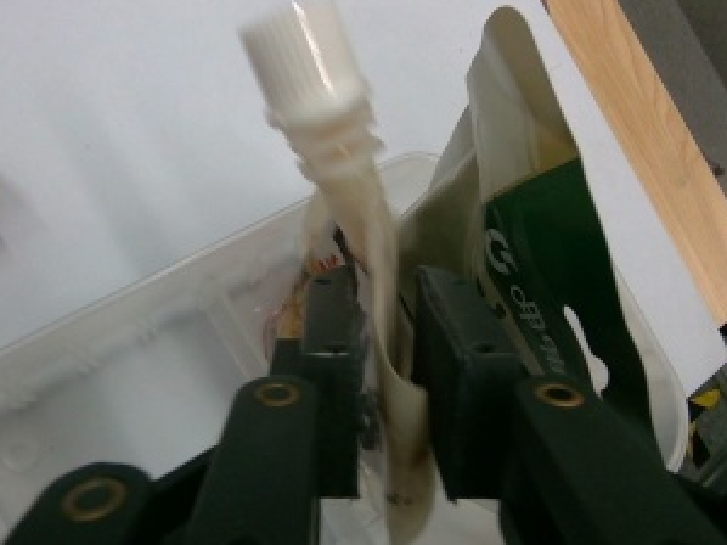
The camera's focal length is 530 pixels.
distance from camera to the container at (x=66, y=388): 20 cm.
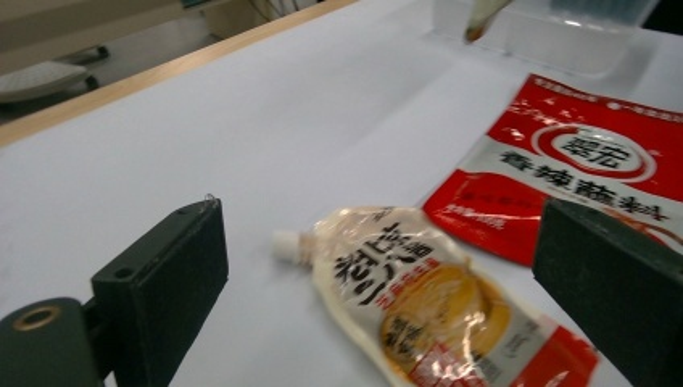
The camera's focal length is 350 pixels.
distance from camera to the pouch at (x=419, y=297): 19 cm.
